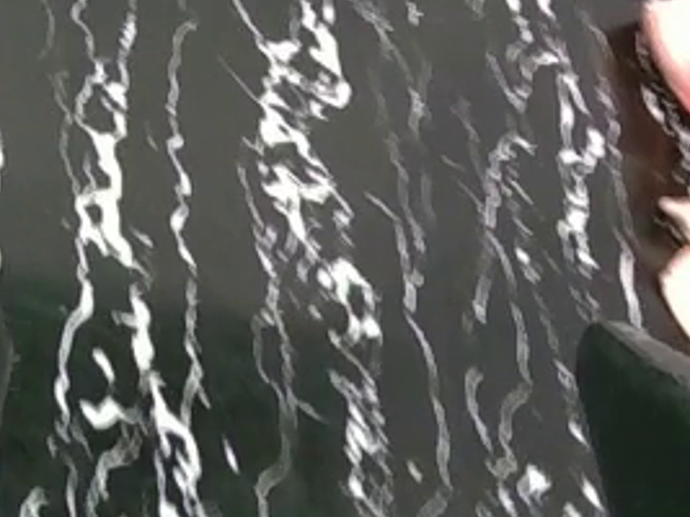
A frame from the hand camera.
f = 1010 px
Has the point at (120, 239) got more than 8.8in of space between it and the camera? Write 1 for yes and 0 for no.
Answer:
1
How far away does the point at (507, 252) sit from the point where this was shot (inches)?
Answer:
23.5
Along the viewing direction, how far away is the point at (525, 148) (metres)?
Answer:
0.640
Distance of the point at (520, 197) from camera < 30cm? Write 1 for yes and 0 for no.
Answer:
0
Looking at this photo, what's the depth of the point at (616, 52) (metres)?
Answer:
0.740
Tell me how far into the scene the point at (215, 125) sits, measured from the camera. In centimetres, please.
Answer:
50.0
